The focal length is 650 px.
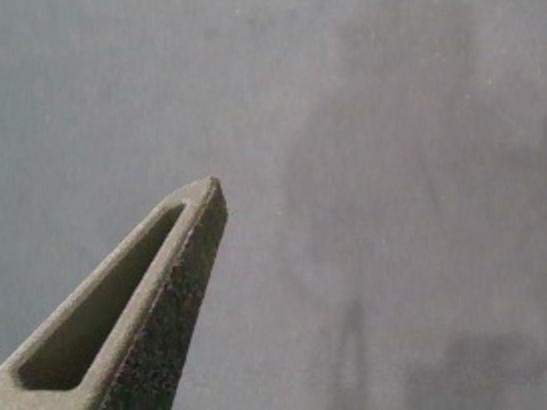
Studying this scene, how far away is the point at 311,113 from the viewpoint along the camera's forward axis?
12.18 inches

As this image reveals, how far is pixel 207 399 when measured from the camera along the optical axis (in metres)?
0.301

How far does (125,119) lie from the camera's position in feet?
1.101

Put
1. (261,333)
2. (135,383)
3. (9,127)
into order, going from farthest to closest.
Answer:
(9,127) > (261,333) > (135,383)

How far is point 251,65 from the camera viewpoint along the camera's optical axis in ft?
1.056

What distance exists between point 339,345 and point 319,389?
0.069ft

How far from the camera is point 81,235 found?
33.2 centimetres

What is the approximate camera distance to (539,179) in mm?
272

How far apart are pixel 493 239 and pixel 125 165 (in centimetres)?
17.7

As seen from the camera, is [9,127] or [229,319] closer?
[229,319]

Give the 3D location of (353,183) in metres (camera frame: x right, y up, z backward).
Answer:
(0.037, 0.010, -0.298)

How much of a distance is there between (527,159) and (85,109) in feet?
0.700

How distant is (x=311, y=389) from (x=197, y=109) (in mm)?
142

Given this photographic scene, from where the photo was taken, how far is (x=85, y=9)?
35.3 cm

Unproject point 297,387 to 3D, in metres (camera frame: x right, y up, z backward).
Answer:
(0.011, -0.081, -0.290)

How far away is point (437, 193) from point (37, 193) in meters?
0.192

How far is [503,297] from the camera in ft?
0.882

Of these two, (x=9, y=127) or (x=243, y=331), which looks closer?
(x=243, y=331)

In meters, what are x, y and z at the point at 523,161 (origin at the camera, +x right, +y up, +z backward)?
(0.111, 0.020, -0.276)

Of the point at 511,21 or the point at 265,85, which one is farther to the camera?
the point at 265,85

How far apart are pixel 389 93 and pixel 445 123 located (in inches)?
1.18

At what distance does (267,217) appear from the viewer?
0.307m

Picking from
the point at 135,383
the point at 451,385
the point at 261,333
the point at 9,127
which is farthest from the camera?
the point at 9,127
